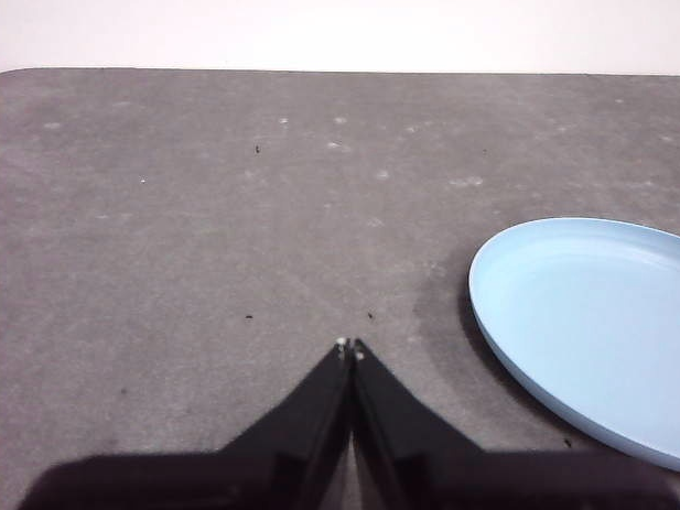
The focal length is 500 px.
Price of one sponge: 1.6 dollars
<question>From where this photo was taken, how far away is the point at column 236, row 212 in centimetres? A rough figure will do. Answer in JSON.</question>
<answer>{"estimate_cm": 40}</answer>
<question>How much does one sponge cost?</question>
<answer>One sponge costs 1.6 dollars.</answer>
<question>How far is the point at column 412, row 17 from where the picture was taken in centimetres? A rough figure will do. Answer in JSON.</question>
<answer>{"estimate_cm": 70}</answer>
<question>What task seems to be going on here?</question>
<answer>It isn't clear, but the gripper may be about to do something with the empty dish nearby.</answer>
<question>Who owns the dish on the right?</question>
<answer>Can't tell from the photo.</answer>
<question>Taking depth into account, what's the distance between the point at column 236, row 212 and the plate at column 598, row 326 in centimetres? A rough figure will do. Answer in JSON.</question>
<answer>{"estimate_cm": 27}</answer>
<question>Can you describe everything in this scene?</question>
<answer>A light blue plate sits on a dull grey-brown surface at the right, partly cut off by the edge of the photo. Dark gripper fingers come in from the bottom, and a pale wall or background runs along the top. The surface has a few small dark specks and light scuffs.</answer>
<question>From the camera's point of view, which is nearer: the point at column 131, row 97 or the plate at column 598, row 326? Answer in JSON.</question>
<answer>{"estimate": "plate at column 598, row 326"}</answer>
